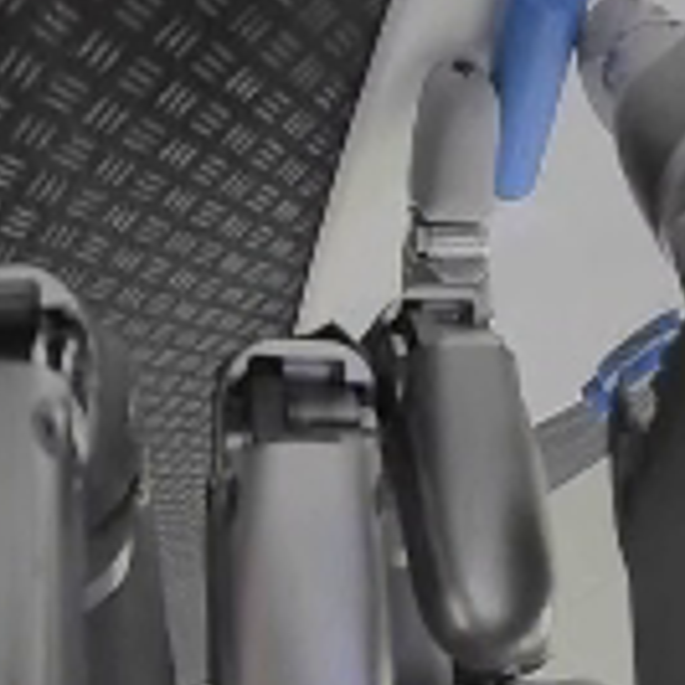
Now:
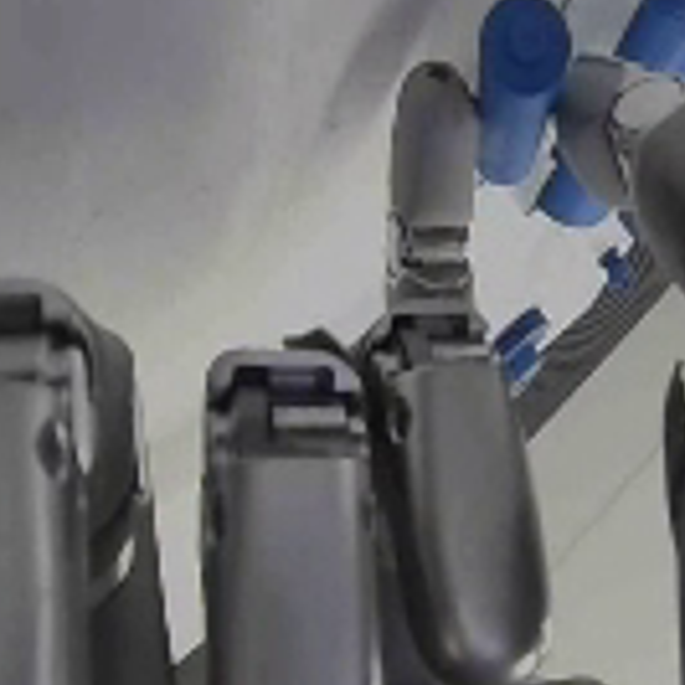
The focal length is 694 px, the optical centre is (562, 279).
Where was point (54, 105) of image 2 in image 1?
out of view
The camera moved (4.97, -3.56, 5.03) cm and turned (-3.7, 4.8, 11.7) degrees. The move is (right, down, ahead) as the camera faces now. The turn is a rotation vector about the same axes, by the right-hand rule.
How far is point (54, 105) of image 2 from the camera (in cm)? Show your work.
Match in image 1: out of view, so can't triangulate
Depth ≈ 7.1 cm
